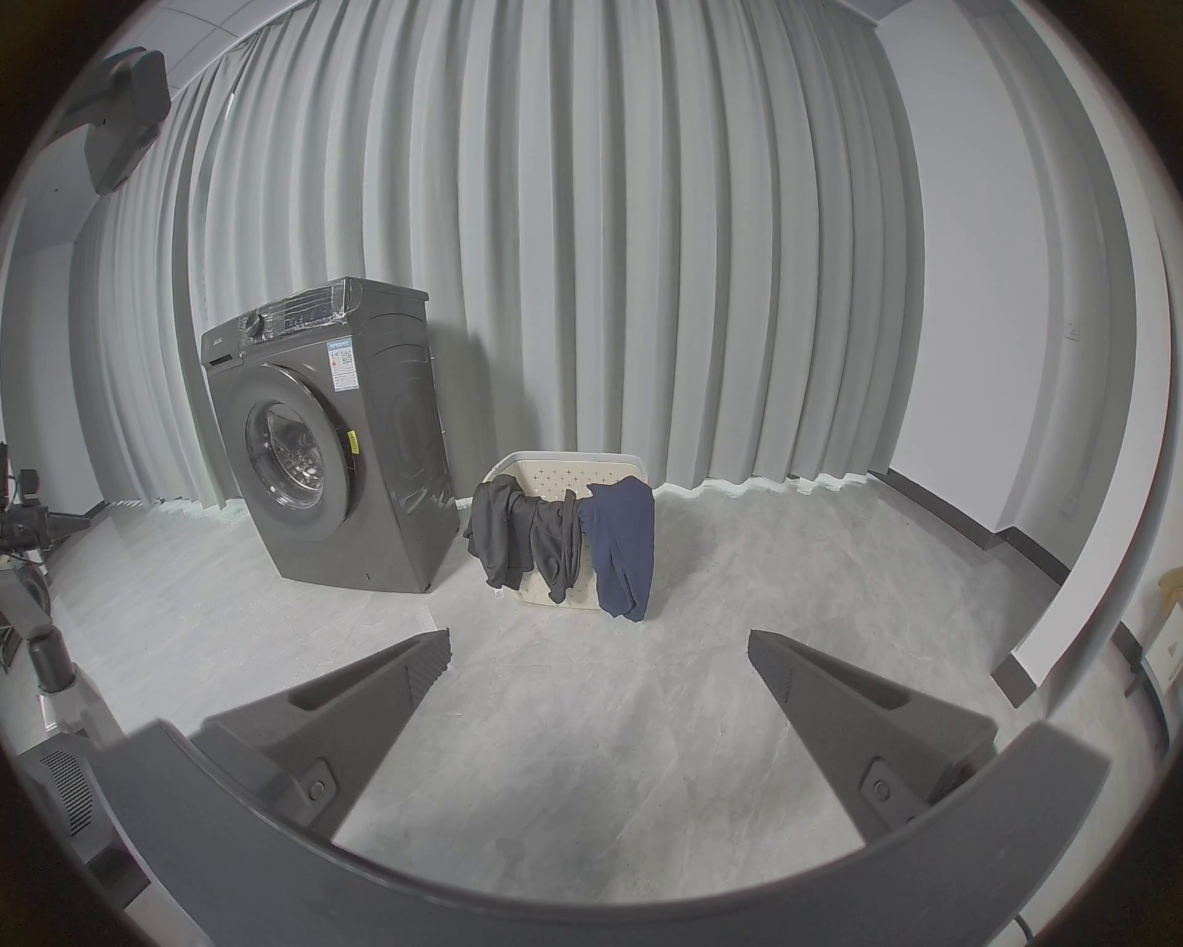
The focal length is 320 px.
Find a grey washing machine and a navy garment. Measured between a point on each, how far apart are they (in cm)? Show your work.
Grey washing machine: pixel (322, 389), depth ~ 57.4 cm
Navy garment: pixel (618, 511), depth ~ 62.3 cm
Gap across the image ~ 70.2 cm
Depth gap = 62.3 - 57.4 = 4.9 cm
Total distance = sqrt(gap across the image**2 + depth gap**2) = sqrt(70.2**2 + 4.9**2) = 70.4 cm
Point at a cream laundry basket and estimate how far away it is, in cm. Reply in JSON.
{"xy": [544, 475], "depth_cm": 92.0}
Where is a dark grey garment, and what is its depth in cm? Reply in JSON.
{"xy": [556, 537], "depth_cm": 66.9}
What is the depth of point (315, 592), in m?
0.80
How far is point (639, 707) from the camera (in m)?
0.56
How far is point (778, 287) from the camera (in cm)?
106.4
